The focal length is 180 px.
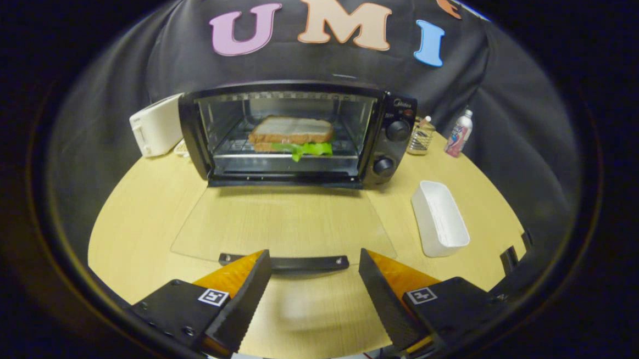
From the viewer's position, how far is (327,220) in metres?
0.256

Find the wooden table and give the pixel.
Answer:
[144,208]

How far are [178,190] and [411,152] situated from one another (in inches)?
21.83

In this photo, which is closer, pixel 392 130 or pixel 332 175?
pixel 392 130

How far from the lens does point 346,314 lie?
14.9cm

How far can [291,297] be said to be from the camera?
164 millimetres

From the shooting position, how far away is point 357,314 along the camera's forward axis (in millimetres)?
149

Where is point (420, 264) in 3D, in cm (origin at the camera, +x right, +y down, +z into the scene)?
(14.7, 14.2, 20.3)

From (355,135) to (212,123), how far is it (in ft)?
0.771

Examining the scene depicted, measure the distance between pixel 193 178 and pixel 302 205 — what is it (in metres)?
0.227

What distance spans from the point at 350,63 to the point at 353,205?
0.616 meters

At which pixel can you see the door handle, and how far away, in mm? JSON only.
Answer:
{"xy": [294, 262], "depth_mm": 158}

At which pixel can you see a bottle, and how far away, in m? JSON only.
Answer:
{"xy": [459, 134], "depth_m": 0.420}

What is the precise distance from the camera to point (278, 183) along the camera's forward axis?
280 mm

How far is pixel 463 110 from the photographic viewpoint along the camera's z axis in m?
0.679

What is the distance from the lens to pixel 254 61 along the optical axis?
0.496m

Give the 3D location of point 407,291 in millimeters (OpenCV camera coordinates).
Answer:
(48, 69, 70)

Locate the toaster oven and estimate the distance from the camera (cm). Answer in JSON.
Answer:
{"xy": [299, 134], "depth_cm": 24.0}

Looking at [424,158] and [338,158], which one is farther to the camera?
[424,158]

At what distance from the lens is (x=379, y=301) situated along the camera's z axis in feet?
0.259

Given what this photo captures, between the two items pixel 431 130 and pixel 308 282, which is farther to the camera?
pixel 431 130
